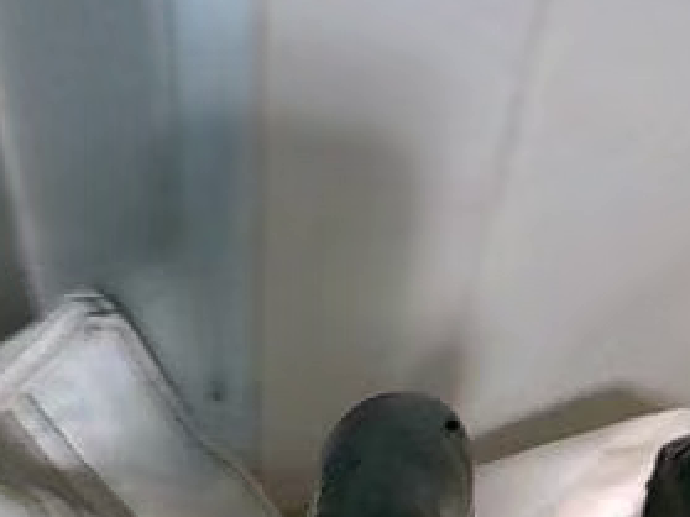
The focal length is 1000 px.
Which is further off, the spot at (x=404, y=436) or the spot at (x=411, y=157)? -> The spot at (x=411, y=157).
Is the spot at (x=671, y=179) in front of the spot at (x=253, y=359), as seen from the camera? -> No.
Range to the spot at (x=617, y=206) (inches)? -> Around 8.5 inches.
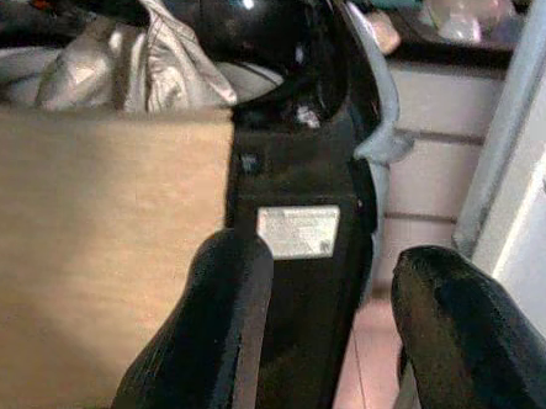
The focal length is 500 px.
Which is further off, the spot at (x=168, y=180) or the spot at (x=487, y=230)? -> The spot at (x=168, y=180).
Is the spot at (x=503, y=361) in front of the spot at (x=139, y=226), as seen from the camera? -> Yes.
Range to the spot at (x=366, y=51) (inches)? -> Around 16.1 inches.
